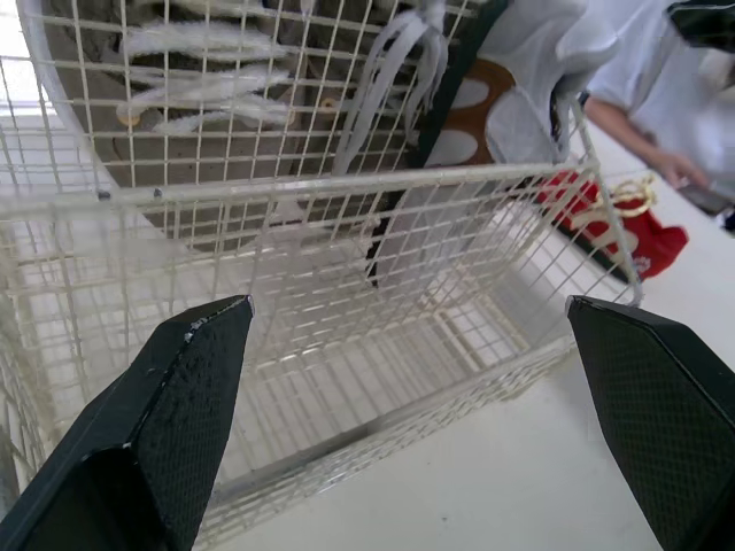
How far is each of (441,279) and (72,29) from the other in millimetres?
219

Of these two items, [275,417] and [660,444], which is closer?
[660,444]

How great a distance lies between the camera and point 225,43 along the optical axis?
0.547 feet

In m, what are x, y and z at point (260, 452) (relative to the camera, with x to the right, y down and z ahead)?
(-0.048, 0.077, 0.196)

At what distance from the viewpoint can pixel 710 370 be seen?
0.213ft

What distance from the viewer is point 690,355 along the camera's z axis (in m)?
0.068

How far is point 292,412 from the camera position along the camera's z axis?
0.214 meters

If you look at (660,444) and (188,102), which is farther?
(188,102)

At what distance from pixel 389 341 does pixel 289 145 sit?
12.2cm

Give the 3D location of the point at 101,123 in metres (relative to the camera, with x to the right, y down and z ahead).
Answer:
(-0.110, -0.062, 0.183)

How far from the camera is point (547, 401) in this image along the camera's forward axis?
27.5 centimetres

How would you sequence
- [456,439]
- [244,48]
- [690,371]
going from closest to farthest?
1. [690,371]
2. [244,48]
3. [456,439]

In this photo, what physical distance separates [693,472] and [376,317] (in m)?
0.212

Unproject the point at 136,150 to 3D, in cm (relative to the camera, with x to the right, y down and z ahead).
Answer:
(-10.2, -5.4, 19.3)

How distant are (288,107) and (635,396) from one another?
0.172 meters

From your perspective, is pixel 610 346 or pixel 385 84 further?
pixel 385 84

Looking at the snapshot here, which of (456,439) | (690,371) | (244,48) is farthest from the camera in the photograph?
(456,439)

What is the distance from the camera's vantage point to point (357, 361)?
9.72 inches

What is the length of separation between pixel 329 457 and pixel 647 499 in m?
0.073

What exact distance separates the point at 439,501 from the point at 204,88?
20.7 centimetres

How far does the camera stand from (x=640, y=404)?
7.3cm

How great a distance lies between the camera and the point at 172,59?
169 mm

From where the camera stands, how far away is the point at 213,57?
0.170 meters
